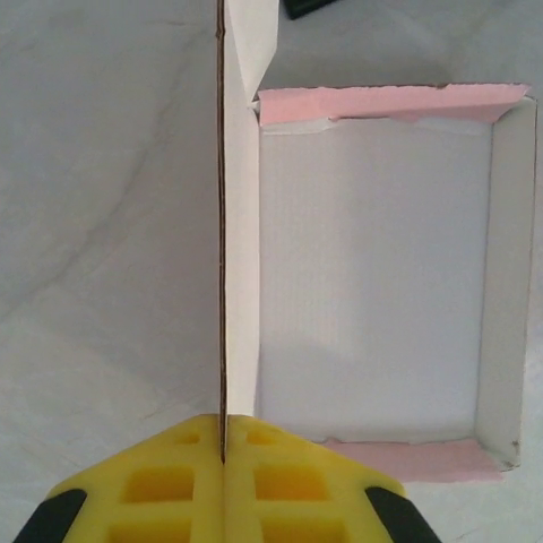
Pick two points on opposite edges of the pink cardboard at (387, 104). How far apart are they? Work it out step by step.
True size ≈ 13.3 cm
Endpoints: (260, 105), (516, 103)
Size in the image = √((516 - 260)² + (105 - 103)²) = 256 px
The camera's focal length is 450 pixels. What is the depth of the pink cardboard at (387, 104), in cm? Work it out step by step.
Depth = focal length · true size / size in the image = 450 · 13.3 / 256 = 23.4 cm
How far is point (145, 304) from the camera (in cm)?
27.6
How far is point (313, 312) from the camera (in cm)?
26.5
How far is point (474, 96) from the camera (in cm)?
22.4
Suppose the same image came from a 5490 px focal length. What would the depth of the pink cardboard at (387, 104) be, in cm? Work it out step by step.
Depth = focal length · true size / size in the image = 5490 · 13.3 / 256 = 285.2 cm
